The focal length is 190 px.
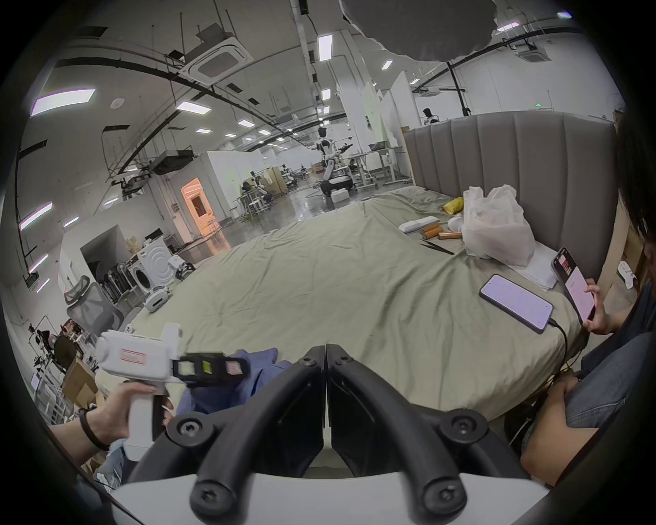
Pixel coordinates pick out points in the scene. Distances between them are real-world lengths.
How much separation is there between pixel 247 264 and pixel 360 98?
6.10m

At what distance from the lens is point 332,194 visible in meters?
3.61

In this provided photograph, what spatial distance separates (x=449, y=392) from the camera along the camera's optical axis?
201 mm

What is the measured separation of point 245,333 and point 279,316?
0.337 feet

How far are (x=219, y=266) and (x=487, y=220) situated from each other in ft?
3.97

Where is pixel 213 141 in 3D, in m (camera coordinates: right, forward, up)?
(-4.449, 5.692, 4.709)

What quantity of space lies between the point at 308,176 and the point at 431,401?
23.418 feet

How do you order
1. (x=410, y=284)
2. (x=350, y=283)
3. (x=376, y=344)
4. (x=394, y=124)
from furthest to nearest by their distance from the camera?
1. (x=394, y=124)
2. (x=350, y=283)
3. (x=410, y=284)
4. (x=376, y=344)

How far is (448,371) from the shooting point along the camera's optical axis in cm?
22.9

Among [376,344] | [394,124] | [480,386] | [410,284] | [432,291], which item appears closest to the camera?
[480,386]

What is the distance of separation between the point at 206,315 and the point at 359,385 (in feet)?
2.29

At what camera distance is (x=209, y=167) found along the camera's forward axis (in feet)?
18.43

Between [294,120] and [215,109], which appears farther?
[294,120]

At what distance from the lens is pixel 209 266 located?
108.7 centimetres

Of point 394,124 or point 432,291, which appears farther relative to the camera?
point 394,124

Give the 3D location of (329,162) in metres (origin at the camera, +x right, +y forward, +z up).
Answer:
(0.034, 3.882, 2.184)

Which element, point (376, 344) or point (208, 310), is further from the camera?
point (208, 310)

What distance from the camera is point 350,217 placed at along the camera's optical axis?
94.2 centimetres

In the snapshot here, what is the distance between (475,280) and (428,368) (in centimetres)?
23.5

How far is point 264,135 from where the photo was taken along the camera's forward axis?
6208mm

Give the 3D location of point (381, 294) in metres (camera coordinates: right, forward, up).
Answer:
(0.122, 0.430, -0.071)

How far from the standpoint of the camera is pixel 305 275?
60.9 centimetres

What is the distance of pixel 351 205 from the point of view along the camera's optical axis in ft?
3.75
